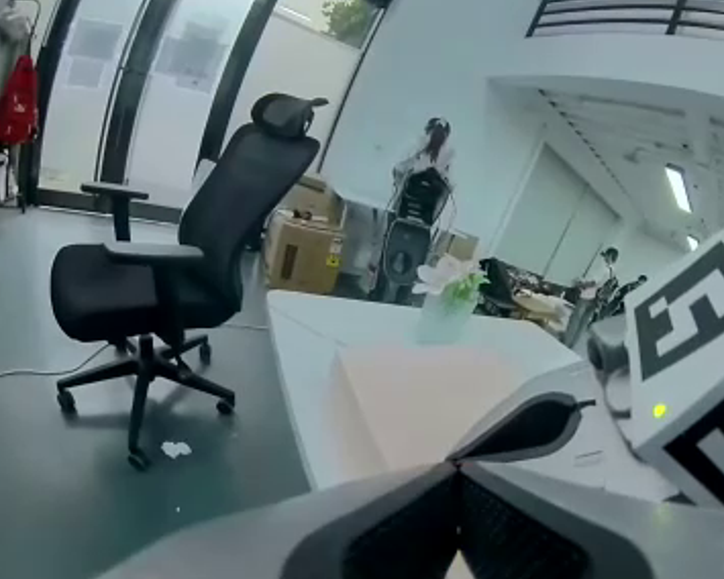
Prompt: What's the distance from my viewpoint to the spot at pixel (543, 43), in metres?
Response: 1.939 m.

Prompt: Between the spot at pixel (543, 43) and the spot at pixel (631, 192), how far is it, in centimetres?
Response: Roughly 308.4 cm in a straight line.

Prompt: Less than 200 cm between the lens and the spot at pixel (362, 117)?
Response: no

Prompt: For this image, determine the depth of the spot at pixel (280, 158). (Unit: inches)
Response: Depth: 37.3 in.

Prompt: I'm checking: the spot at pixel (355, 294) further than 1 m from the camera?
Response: yes

